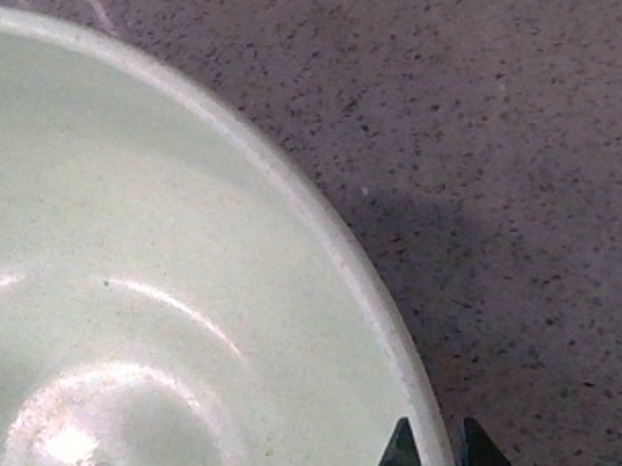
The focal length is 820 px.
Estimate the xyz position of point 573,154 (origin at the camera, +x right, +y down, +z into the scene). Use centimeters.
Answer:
(8.7, -2.6, 26.7)

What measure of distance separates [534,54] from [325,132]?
0.256 ft

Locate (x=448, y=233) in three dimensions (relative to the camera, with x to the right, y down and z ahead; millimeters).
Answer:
(45, 0, 267)

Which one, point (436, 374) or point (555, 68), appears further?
point (555, 68)

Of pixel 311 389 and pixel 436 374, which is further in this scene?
pixel 436 374

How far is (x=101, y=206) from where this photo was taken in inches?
5.25

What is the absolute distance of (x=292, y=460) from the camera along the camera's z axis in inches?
5.24

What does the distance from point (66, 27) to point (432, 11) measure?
0.228 metres

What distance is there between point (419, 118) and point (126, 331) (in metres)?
0.167

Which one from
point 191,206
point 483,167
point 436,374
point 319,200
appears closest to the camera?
point 319,200

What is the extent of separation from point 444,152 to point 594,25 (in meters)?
0.070

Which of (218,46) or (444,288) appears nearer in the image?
(444,288)

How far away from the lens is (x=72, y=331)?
0.482 feet

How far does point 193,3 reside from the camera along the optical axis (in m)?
0.325

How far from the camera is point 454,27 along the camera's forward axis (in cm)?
29.5

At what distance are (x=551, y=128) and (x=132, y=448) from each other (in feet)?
0.608

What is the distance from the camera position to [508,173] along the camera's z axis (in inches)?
10.62

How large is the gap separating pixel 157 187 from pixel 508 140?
0.175m

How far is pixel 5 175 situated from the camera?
0.435ft

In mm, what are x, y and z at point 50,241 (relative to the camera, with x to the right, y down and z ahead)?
(-44, 1, 142)

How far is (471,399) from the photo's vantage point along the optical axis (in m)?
0.246

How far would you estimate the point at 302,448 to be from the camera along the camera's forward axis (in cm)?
13.1

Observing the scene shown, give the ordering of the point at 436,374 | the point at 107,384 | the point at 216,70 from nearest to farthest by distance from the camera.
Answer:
1. the point at 107,384
2. the point at 436,374
3. the point at 216,70
